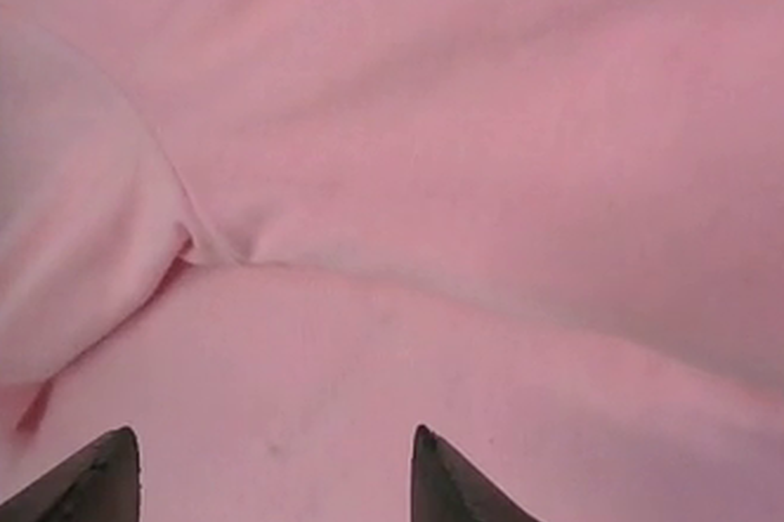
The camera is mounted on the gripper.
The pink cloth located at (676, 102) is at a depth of 17.0 cm.
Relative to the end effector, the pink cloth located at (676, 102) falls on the right.
